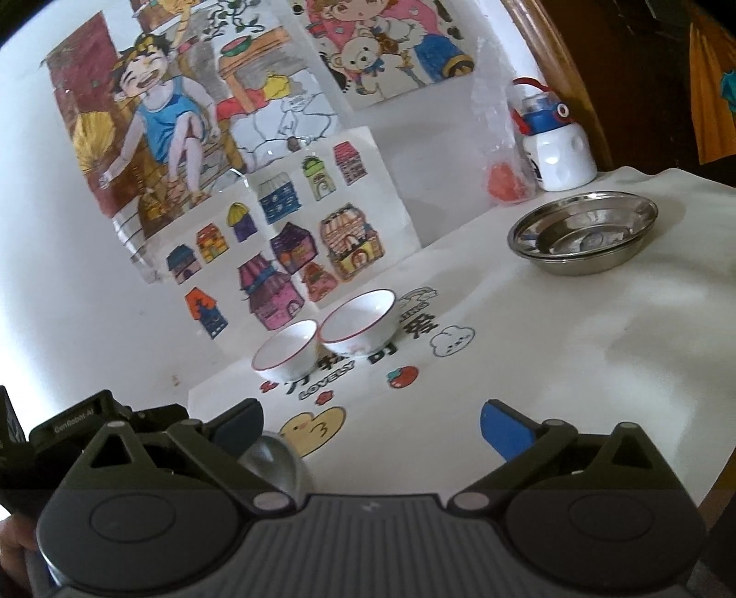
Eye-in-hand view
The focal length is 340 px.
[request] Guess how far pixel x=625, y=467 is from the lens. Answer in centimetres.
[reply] around 5.6 centimetres
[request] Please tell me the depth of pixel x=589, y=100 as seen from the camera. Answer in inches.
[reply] around 15.4 inches
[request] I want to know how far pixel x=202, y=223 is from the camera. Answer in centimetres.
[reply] around 43.3 centimetres
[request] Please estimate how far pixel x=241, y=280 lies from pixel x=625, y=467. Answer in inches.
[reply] around 19.6 inches
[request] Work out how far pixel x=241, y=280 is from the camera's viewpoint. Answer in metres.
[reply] around 0.477 metres
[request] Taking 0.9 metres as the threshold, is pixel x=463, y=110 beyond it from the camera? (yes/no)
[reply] no
